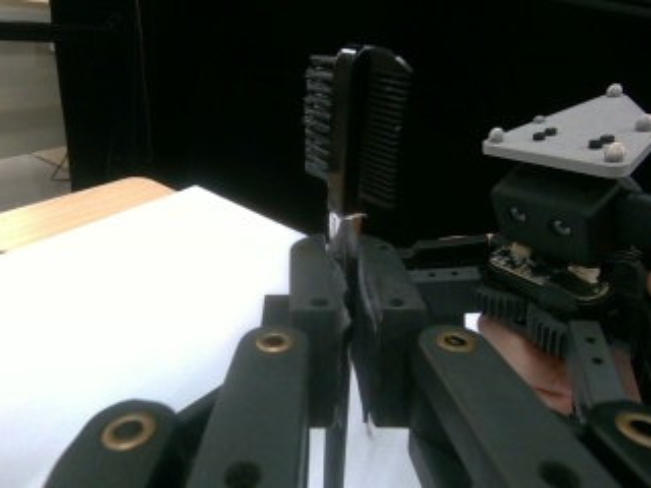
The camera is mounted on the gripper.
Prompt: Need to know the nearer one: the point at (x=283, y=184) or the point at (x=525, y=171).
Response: point at (x=525, y=171)

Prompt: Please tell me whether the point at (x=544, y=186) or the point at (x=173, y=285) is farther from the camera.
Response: point at (x=173, y=285)

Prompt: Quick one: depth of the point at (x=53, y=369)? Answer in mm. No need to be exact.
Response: 274

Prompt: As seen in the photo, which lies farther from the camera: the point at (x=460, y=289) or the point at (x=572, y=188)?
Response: point at (x=460, y=289)

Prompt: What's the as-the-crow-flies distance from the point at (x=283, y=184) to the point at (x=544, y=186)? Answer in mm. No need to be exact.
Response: 1062

